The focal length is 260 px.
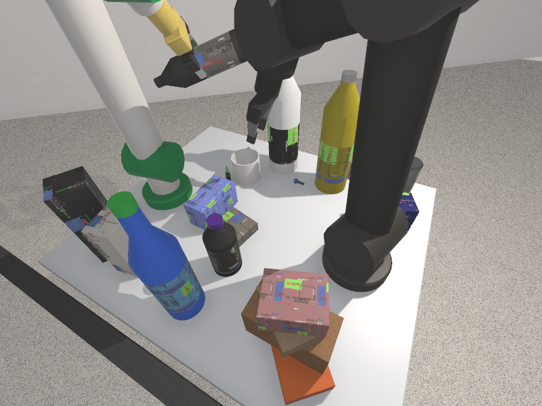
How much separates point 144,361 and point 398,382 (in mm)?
411

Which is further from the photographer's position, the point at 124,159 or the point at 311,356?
the point at 124,159

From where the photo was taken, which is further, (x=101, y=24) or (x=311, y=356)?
(x=101, y=24)

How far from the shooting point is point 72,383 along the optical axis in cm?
114.8

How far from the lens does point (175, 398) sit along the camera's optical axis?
0.684ft

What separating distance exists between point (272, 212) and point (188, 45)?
47.4cm

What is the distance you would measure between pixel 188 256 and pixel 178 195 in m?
0.180

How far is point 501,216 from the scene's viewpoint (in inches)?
67.27

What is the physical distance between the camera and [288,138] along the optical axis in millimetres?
705

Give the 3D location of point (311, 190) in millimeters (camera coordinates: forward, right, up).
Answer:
(746, 116, 36)

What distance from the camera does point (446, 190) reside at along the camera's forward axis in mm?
1887

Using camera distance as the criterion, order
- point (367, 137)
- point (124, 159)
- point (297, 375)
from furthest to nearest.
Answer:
1. point (124, 159)
2. point (297, 375)
3. point (367, 137)

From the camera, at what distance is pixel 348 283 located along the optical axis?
51.9 centimetres

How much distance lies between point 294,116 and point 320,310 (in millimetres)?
491

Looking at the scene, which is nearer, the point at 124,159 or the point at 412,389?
the point at 124,159

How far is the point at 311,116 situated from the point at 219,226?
245.4 centimetres

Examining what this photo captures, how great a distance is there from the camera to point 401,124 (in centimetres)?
30.9

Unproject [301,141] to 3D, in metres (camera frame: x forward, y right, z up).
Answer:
(2.378, 0.282, 0.566)

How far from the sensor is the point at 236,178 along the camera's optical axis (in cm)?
76.6

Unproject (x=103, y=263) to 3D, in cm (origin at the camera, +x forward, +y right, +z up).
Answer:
(60.3, -38.7, -14.0)

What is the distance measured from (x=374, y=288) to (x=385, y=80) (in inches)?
15.85

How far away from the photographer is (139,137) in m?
0.570

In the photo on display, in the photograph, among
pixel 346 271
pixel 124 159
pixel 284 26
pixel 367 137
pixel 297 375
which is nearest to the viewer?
pixel 367 137
